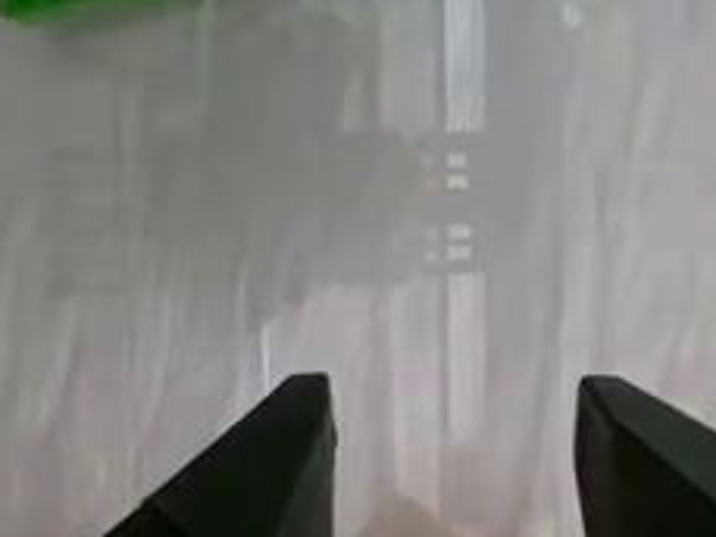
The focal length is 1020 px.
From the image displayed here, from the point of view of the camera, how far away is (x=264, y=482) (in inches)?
3.10

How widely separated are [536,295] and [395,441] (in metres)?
0.044

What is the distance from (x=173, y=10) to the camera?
20.0cm

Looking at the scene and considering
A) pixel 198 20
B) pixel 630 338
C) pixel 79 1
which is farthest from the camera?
pixel 630 338

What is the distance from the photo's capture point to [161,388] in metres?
0.212

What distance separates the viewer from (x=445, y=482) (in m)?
0.222

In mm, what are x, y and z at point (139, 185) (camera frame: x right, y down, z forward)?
(-44, -17, 205)

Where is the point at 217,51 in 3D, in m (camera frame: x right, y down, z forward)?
(-0.028, -0.043, 0.203)

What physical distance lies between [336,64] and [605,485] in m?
0.130

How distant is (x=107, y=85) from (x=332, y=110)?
0.045 meters

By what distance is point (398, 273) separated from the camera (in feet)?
0.701

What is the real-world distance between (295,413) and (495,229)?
0.417 ft

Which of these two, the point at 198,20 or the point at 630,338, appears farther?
the point at 630,338

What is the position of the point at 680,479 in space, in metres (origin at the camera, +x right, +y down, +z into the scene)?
(0.025, 0.016, 0.080)

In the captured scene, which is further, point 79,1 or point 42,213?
point 42,213

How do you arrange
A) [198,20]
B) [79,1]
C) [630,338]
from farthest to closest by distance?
[630,338], [198,20], [79,1]

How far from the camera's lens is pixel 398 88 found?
208 mm

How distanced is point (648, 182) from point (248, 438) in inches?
5.93

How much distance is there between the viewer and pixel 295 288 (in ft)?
0.695

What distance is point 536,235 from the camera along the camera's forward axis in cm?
21.6

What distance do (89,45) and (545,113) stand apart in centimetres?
9.4

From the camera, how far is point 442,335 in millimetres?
217
